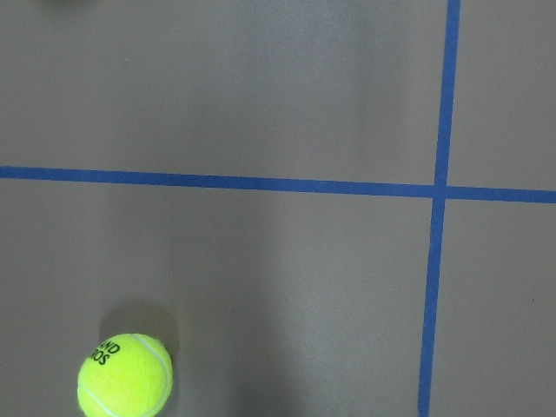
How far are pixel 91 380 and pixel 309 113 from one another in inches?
10.09

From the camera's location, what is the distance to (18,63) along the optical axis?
33.1 cm

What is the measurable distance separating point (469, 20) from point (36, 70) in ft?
1.158

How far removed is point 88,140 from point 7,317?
0.171 meters

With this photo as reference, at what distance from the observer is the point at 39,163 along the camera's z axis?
0.336m

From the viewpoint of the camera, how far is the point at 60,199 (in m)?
0.338

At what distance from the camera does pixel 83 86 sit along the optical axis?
0.330m

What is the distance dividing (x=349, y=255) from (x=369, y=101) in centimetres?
12.6

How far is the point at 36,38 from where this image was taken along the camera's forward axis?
1.081 ft

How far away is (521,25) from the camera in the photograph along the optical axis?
1.024 feet

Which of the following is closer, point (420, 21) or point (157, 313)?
point (420, 21)

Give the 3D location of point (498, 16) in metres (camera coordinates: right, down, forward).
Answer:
(0.172, -0.150, 0.312)

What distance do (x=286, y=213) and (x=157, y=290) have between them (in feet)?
0.417

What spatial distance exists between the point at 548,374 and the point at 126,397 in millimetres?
333

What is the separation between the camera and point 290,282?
13.14 inches

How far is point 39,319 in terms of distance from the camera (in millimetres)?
345

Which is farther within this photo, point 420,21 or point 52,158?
point 52,158

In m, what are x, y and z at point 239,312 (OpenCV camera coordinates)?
(-0.033, 0.089, 0.337)

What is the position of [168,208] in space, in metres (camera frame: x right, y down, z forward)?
(-0.092, 0.001, 0.334)

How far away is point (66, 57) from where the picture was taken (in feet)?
1.081
